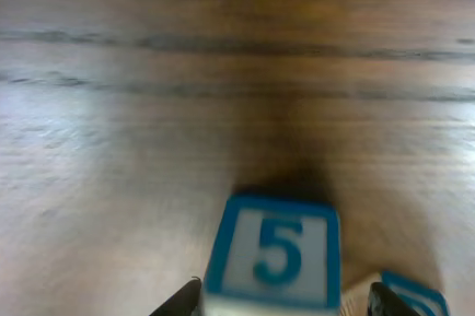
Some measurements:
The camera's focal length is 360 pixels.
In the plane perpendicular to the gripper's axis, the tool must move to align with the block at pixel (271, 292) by 2 mm to the left and 17 mm up.
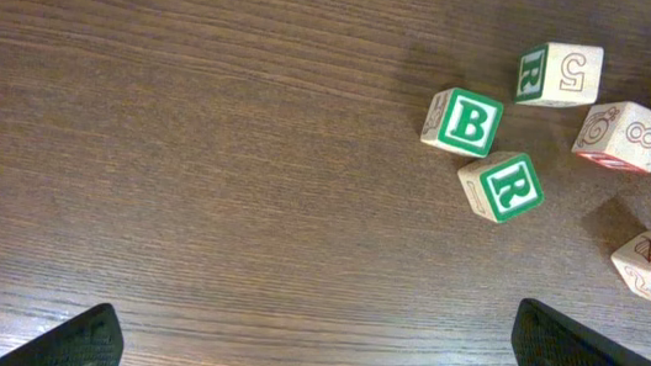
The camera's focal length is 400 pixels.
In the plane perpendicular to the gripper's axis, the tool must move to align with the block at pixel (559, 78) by 127 mm to the right and 29 mm up.
